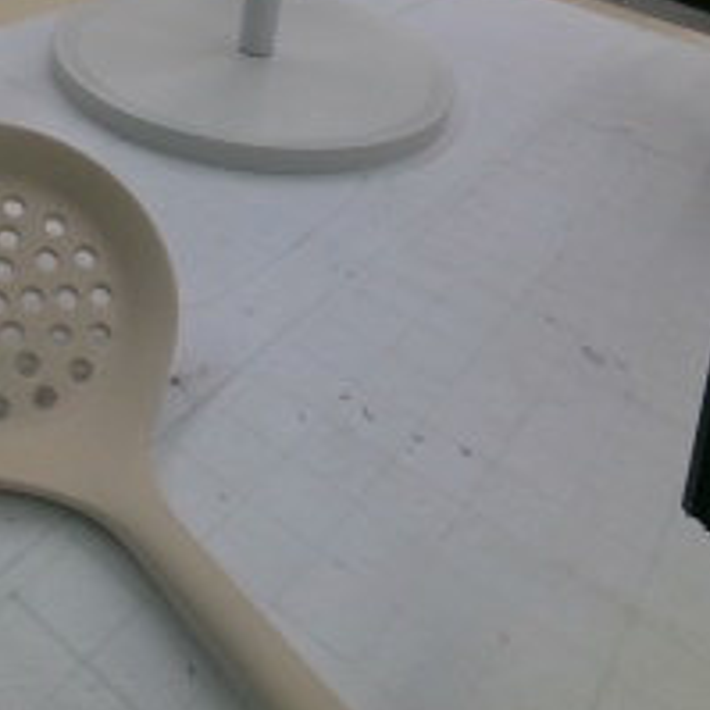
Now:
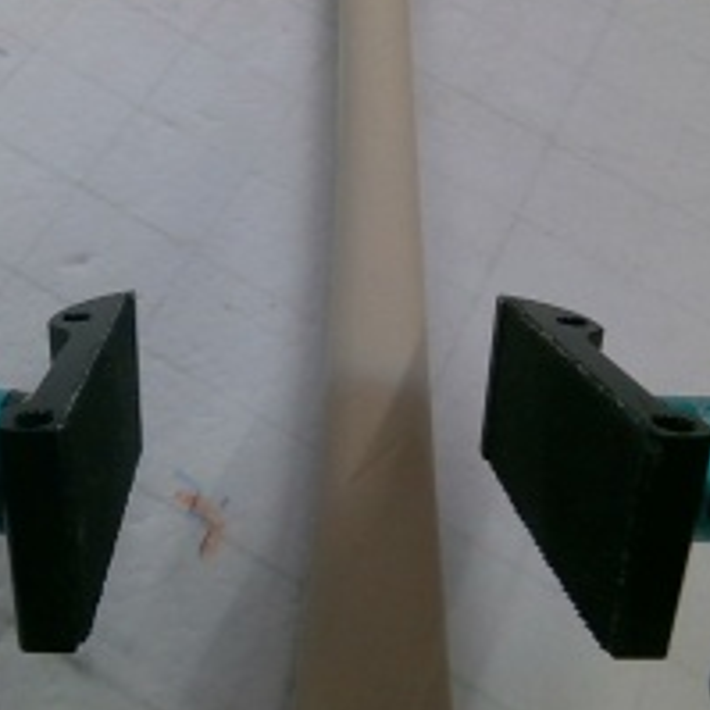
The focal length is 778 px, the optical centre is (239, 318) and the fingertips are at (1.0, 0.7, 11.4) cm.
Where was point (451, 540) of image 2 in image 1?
out of view
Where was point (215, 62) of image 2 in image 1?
[372, 523]
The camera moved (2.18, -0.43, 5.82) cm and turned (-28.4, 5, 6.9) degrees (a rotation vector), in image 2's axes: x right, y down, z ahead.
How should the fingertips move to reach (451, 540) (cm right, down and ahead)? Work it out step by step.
In image 1: out of view, so can't triangulate
Estimated depth ~ 12.4 cm
Right of the camera = (x - centre x) * depth / focal length = (451 - 239) * 12.4 / 778 = 3.4 cm
Down from the camera = (y - centre y) * depth / focal length = (540 - 318) * 12.4 / 778 = 3.5 cm
From the fingertips = (right, down, depth) - fingertips = (3.4, 3.5, 12.4) - (1.0, 0.7, 11.4) = (2.4, 2.8, 1.0) cm
Would closing now pinch that exact spot? no
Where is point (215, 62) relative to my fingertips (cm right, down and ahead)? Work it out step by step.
In image 1: (372, 523)
Lens distortion: small
Without the rotation = (372, 523) rotated by (28.4, -5, -6.9) degrees = (301, 116)
Parallax in x = 301 - 215 = 86 px
Pixels from centre = 301 - 239 = 62 px
Depth = (focal length * move right - pixels from centre * move ahead) / parallax = (778 * 2.18 - 62 * 5.82) / 86 = (1696.04 - 360.84) / 86 = 1335.2 / 86 = 15.5 cm
Right of the camera = (x - centre x) * depth / focal length = (215 - 239) * 15.5 / 778 = -0.5 cm
Down from the camera = (y - centre y) * depth / focal length = (62 - 318) * 15.5 / 778 = -5.1 cm
From the fingertips = (right, down, depth) - fingertips = (-0.5, -5.1, 15.5) - (1.0, 0.7, 11.4) = (-1.5, -5.8, 4.1) cm
Would closing now pinch that exact spot? no
